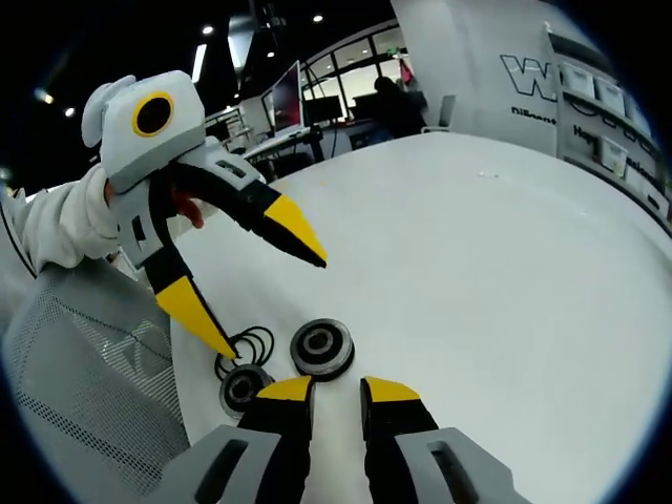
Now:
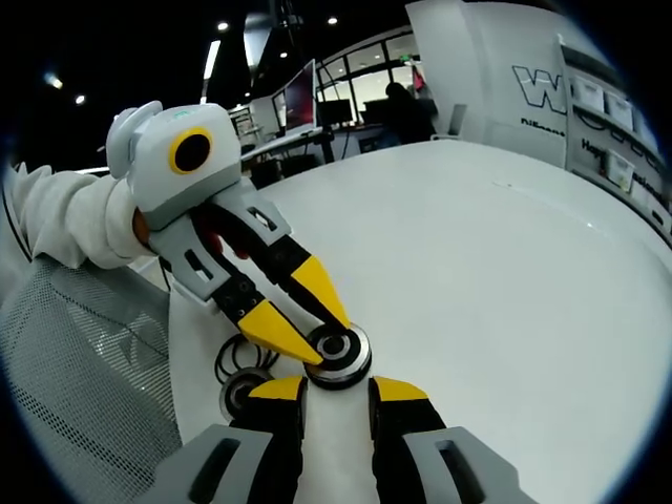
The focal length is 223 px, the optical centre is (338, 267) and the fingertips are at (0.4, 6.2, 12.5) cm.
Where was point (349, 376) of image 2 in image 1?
[331, 368]
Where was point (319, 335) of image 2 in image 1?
[305, 332]
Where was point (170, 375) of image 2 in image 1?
[175, 380]
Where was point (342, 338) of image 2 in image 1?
[326, 334]
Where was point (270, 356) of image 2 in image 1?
[264, 353]
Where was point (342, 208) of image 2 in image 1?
[332, 207]
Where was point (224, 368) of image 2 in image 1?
[223, 366]
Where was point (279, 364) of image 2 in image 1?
[272, 360]
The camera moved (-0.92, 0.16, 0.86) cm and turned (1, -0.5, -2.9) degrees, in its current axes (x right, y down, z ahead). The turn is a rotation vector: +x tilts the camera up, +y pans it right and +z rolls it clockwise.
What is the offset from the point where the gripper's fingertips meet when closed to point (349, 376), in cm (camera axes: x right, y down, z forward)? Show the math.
In image 1: (331, 368)
Lens distortion: too large to triangulate
Estimated depth: about 11.6 cm
Right of the camera: about 0.6 cm
Down from the camera: about 6.2 cm
Offset = (right, down, depth) - fingertips = (0.6, 6.2, 11.6) - (0.4, 6.2, 12.5) = (0.2, 0.0, -0.9) cm
Between the fingers? yes
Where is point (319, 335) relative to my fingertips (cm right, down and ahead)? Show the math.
In image 1: (305, 332)
Lens distortion: too large to triangulate
Estimated depth: about 13.6 cm
Right of the camera: about -1.2 cm
Down from the camera: about 4.3 cm
Offset = (right, down, depth) - fingertips = (-1.2, 4.3, 13.6) - (0.4, 6.2, 12.5) = (-1.6, -1.9, 1.1) cm
Between the fingers? no
